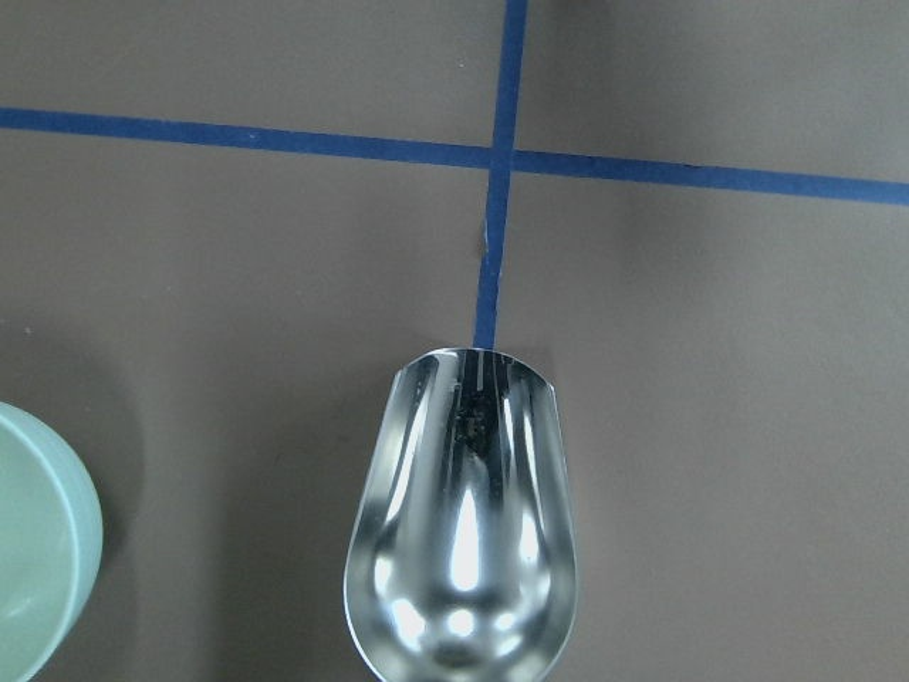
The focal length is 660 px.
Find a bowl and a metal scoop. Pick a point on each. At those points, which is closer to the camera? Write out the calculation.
Bowl: at (51, 533), depth ≈ 31.2 cm
Metal scoop: at (462, 581), depth ≈ 27.6 cm
Depths: 27.6 < 31.2
Answer: metal scoop
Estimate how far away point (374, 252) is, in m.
0.308
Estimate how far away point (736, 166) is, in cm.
30.1
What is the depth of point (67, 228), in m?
0.313
